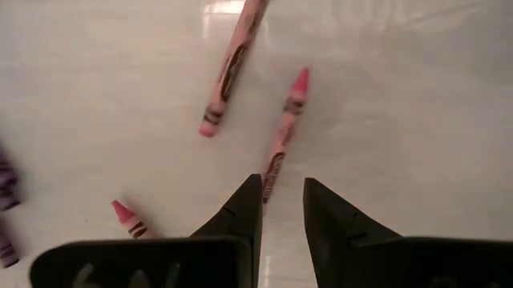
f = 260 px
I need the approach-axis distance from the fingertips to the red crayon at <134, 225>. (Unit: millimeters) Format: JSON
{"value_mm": 23}
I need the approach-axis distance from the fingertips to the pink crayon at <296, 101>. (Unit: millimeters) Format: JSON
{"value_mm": 23}
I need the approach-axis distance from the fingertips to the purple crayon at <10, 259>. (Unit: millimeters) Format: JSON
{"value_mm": 29}
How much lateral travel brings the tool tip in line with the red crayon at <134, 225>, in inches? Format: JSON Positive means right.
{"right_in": -3.1}
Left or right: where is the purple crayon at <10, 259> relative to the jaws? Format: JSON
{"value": "left"}
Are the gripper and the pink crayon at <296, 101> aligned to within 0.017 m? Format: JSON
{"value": false}
